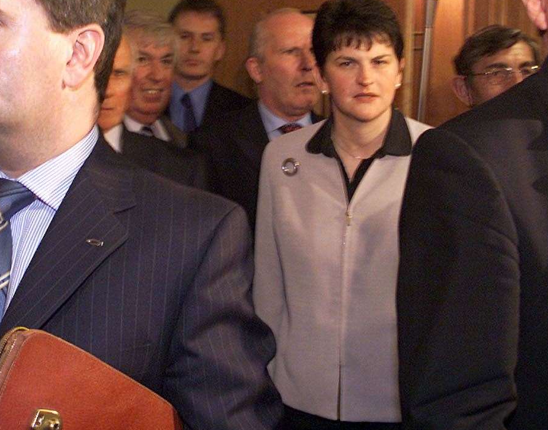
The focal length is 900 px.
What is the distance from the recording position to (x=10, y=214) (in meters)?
1.33

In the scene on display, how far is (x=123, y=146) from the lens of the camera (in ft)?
8.74

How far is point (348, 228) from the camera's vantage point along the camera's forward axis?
2417 millimetres

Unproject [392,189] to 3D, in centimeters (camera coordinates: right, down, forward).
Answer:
(32, -7, 244)

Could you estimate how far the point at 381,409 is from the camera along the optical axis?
236 cm

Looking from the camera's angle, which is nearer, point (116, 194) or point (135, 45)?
point (116, 194)

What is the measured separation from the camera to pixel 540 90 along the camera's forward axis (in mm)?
1339

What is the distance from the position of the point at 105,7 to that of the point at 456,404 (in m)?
0.79

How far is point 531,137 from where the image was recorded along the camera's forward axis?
1279 mm

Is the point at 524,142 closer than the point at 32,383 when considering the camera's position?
No

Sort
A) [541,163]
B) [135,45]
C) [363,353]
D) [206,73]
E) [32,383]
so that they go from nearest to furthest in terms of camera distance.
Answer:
[32,383], [541,163], [363,353], [135,45], [206,73]

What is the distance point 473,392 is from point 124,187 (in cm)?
58

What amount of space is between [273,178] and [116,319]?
1.44 meters

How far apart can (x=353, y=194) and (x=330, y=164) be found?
13 cm

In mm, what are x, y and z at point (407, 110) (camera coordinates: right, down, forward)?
(584, -461, 3920)

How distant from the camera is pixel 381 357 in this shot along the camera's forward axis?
237cm

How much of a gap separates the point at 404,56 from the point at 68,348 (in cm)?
197

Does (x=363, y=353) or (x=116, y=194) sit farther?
(x=363, y=353)

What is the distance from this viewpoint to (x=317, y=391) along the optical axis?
2.41 meters

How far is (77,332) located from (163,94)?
2.06 metres

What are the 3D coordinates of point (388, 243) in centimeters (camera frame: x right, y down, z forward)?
(31, 7, 239)

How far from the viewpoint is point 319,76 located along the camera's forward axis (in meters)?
2.77

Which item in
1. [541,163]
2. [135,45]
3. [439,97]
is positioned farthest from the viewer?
[439,97]
